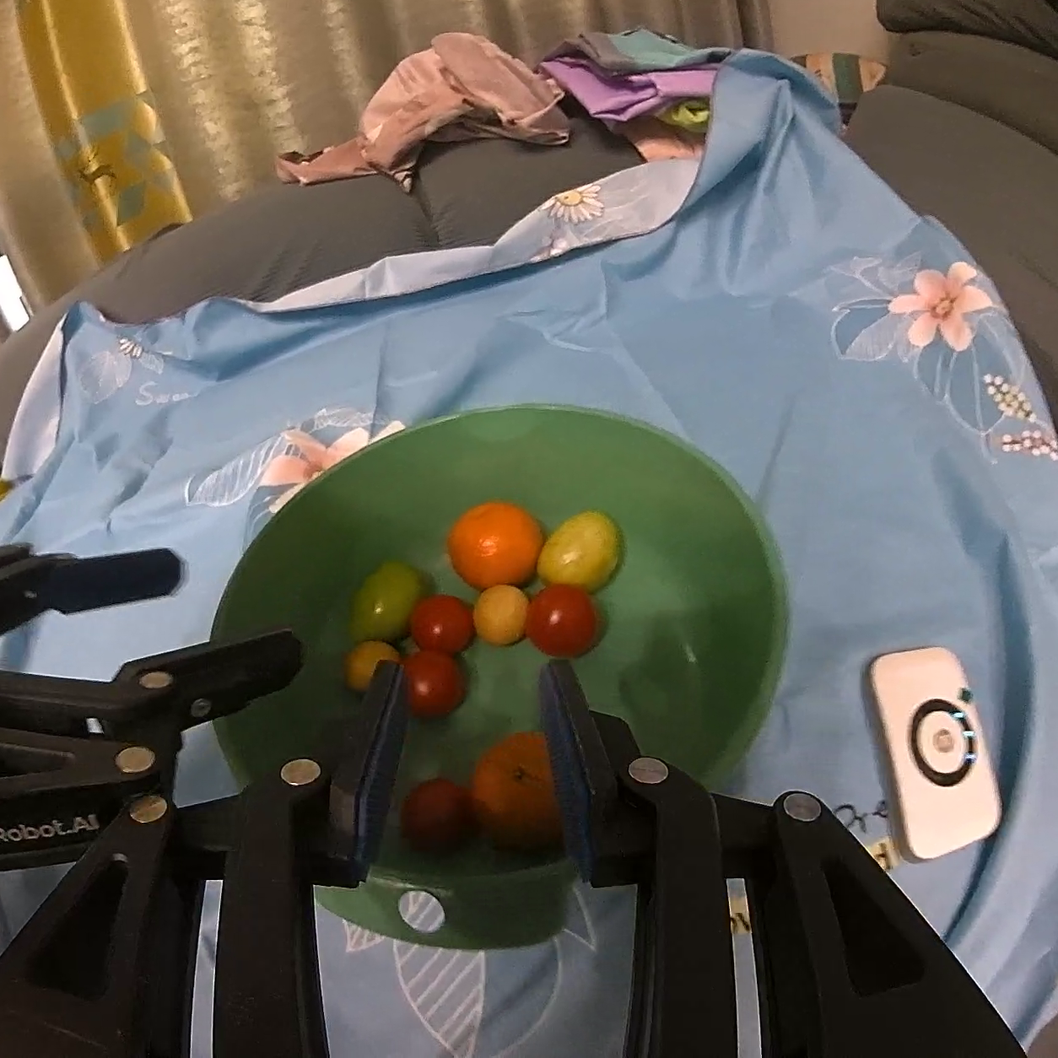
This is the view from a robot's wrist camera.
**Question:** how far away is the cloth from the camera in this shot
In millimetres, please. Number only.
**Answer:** 414

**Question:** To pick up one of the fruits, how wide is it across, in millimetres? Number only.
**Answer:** 24

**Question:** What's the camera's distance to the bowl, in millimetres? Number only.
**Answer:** 185

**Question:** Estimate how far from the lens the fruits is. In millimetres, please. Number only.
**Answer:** 230

